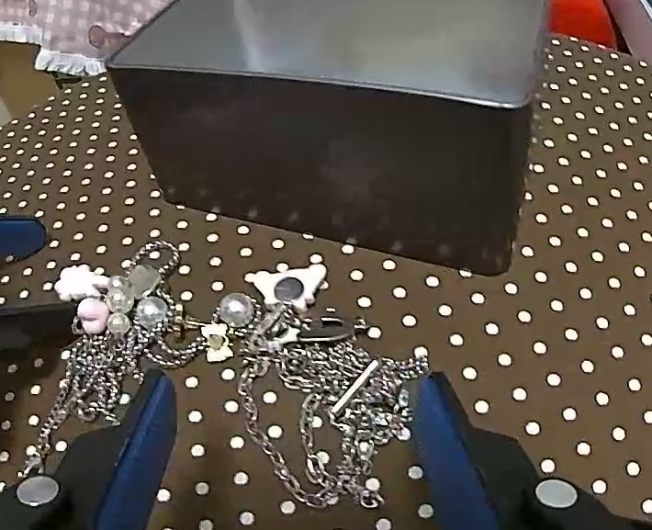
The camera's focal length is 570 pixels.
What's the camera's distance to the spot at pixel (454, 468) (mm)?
94 mm

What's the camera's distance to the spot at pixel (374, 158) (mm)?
165 mm

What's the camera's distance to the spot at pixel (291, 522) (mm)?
143 mm

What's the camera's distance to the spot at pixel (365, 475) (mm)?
149 mm

